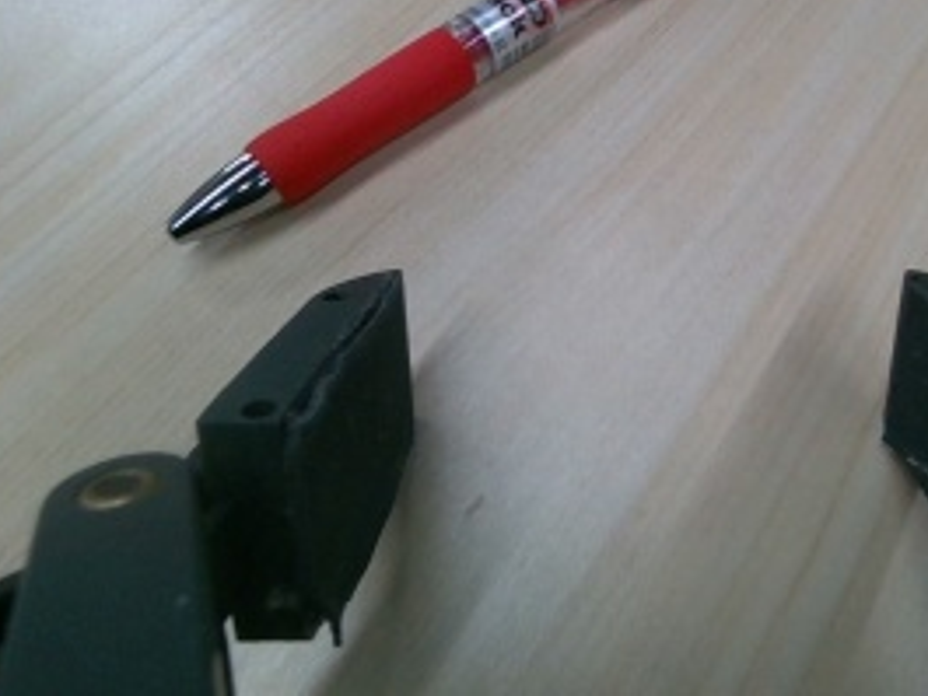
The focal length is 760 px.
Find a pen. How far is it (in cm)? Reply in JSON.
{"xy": [323, 141], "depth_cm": 12.0}
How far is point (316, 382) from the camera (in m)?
0.068
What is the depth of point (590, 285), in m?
0.116
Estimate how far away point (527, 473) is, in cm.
10.1
